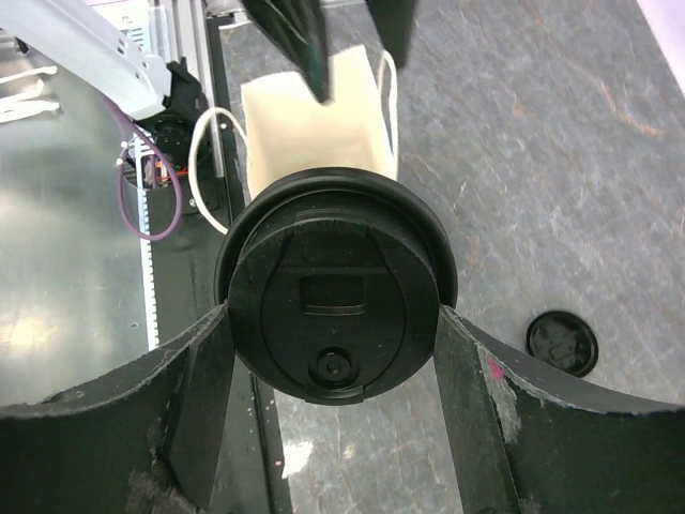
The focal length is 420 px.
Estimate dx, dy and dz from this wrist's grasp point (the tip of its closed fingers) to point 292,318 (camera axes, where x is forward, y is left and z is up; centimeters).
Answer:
(-1.0, 1.4, 0.1)

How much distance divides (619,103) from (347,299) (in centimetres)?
71.8

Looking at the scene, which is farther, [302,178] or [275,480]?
[275,480]

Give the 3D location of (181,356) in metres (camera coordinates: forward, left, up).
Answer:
(0.099, 0.038, -0.023)

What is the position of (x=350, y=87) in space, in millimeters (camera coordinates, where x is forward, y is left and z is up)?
(375, -9, 153)

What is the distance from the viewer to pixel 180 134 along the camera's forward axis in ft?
1.685

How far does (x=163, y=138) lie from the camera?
51.6 centimetres

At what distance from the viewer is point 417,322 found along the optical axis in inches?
5.52

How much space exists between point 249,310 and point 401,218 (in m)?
0.059

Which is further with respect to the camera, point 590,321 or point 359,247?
point 590,321

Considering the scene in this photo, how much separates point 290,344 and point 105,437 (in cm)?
8.1

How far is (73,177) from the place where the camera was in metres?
0.620

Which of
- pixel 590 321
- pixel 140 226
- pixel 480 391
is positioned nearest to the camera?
pixel 480 391

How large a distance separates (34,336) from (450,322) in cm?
62.6

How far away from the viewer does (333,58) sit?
355 millimetres

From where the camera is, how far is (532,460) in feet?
0.239

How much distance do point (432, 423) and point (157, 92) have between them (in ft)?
1.677

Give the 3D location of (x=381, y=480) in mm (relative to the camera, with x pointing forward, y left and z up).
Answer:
(510, -50, -272)

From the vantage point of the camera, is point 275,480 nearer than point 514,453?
No

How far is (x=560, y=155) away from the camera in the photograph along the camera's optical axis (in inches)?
24.63

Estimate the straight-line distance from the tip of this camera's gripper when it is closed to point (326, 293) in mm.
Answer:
15

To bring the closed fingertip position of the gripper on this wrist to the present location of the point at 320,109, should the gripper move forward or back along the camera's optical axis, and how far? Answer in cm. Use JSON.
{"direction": "forward", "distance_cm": 23.6}

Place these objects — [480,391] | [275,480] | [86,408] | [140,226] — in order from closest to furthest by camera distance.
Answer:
[86,408]
[480,391]
[275,480]
[140,226]

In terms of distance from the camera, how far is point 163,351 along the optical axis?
10.2 cm

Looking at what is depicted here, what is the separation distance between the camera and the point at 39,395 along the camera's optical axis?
0.536 m

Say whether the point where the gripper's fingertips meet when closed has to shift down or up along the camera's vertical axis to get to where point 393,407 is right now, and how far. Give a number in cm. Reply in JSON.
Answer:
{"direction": "down", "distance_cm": 17.0}

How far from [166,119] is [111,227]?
20.3 cm
